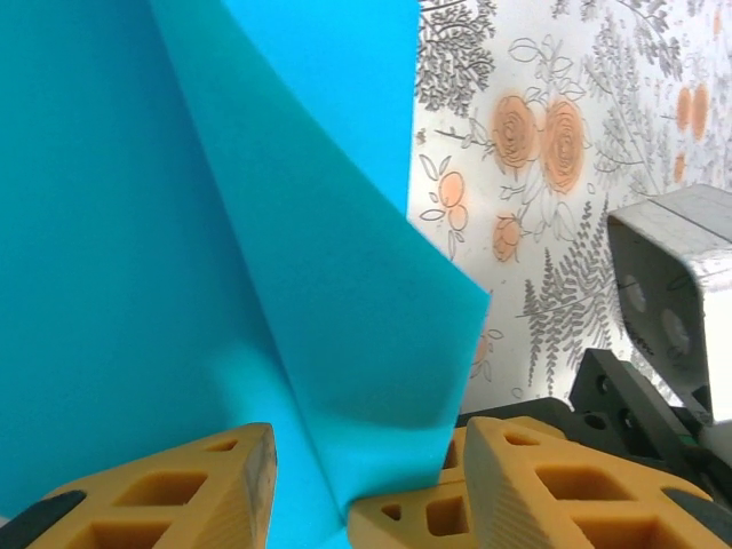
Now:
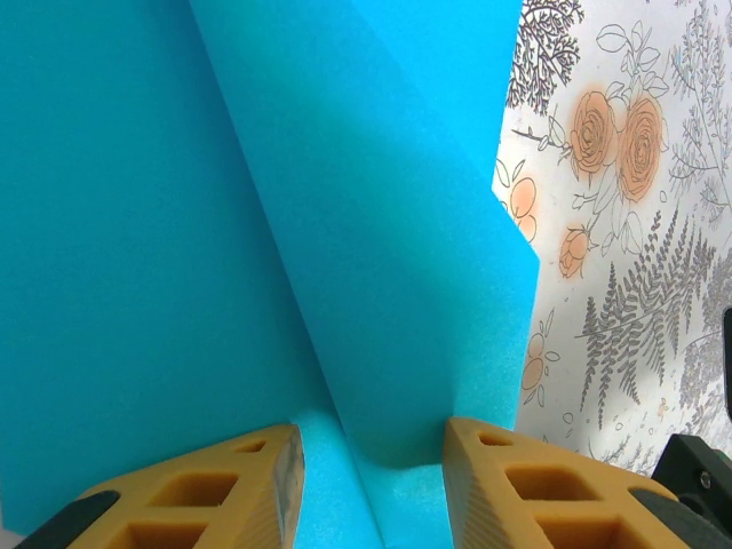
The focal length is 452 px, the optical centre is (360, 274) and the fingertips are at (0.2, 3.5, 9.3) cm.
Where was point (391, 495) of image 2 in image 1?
[338, 452]
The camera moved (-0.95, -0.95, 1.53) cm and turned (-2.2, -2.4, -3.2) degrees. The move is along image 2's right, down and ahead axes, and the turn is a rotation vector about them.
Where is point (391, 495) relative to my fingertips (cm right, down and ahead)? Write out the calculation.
Same point in image 1: (338, 452)
Lens distortion: small
Corrected for the turn = (338, 452) rotated by (2.2, 2.4, 3.2) degrees = (348, 431)
Shift in y = 431 − 495 = -64 px
Pixels from centre = 431 − 274 = 157 px
Depth = (focal length × move down − pixels from centre × move ahead) / shift = (452 × (-0.95) − 157 × 1.53) / (-64) = (-429.4 − 240.21) / (-64) = -669.61 / (-64) = 10.5 cm
Right of the camera = (x − centre x) × depth / focal length = (391 − 360) × 10.5 / 452 = 0.7 cm
Down from the camera = (y − centre y) × depth / focal length = (495 − 274) × 10.5 / 452 = 5.1 cm
Offset = (right, down, depth) − fingertips = (0.7, 5.1, 10.5) − (0.2, 3.5, 9.3) = (0.5, 1.6, 1.2) cm
Between the fingers? no
